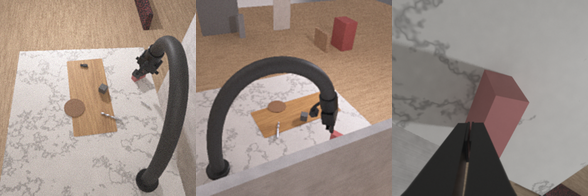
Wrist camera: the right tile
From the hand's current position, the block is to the right.
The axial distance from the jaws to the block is 34 mm.
